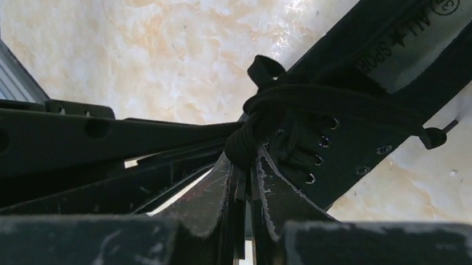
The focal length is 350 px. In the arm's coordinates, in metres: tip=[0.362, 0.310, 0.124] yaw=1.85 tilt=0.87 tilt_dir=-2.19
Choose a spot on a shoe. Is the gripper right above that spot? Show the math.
Shoe: pixel (446, 15)
Where the gripper would land: (302, 121)
Offset right in the image ≈ 0.060 m
Offset up in the image ≈ 0.057 m
Image right, in the arm's axes = (cos(yaw), sin(yaw)) = (cos(1.85), sin(1.85)) = (-0.276, 0.961)
Image up, in the arm's axes = (-sin(yaw), cos(yaw)) = (-0.961, -0.276)
Move = offset right * image right + offset up * image up = 0.060 * (-0.276, 0.961) + 0.057 * (-0.961, -0.276) = (-0.071, 0.042) m
Goal = tip + move = (0.362, 0.310) + (-0.071, 0.042) = (0.291, 0.352) m
Distance to move = sqrt((-0.071)^2 + 0.042^2) = 0.082 m
Lined up (within 0.02 m)? 0.082 >= 0.02, so no
